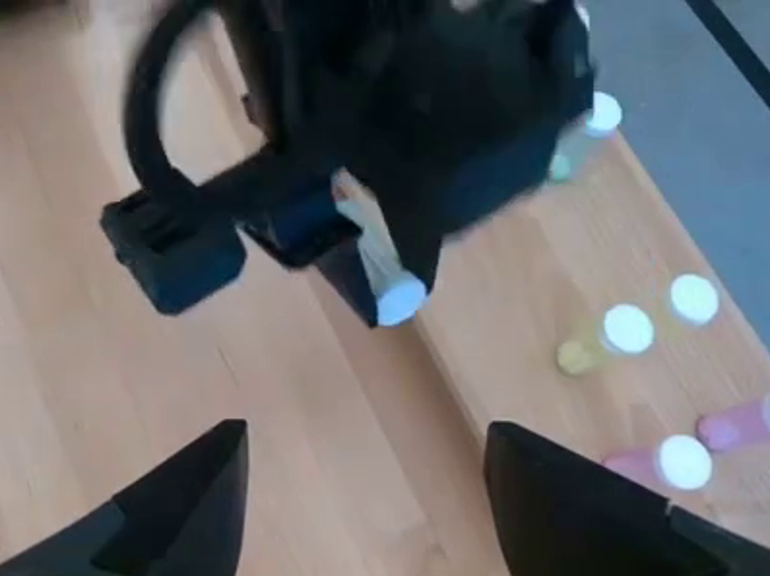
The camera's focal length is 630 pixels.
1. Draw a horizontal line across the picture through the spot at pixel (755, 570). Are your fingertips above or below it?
above
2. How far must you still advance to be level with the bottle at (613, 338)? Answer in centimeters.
20.6 cm
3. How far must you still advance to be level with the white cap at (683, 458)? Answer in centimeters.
16.9 cm
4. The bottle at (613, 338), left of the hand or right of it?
right
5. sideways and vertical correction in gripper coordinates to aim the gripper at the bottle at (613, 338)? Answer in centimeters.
right by 14.7 cm / down by 5.7 cm
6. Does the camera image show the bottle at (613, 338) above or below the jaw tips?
above
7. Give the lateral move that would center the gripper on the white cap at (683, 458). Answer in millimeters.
right by 174 mm
